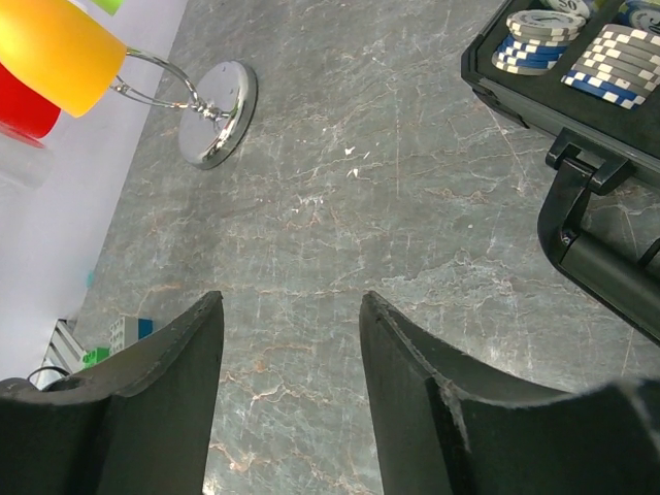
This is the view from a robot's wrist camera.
### For this photo, is the spot at pixel x=328, y=398 or the spot at pixel x=288, y=31 closer to the camera?
A. the spot at pixel x=288, y=31 B. the spot at pixel x=328, y=398
B

### How much distance separates the camera from the spot at pixel x=495, y=355?
A. 28.0 cm B. 50.4 cm
A

### Which is the more distant of the spot at pixel x=287, y=34 and the spot at pixel x=327, y=419?
A. the spot at pixel x=287, y=34 B. the spot at pixel x=327, y=419
A

### How far would I have to move to get from the spot at pixel x=327, y=419 to the spot at pixel x=288, y=31 in a straight line?
A. 29.3 cm B. 43.2 cm
B

### depth of the spot at pixel x=485, y=286
A. 17.9 cm B. 29.5 cm C. 6.6 cm D. 10.8 cm
B

### I'm checking: the spot at pixel x=551, y=386 further than 50 cm from the camera?
A. Yes B. No
B

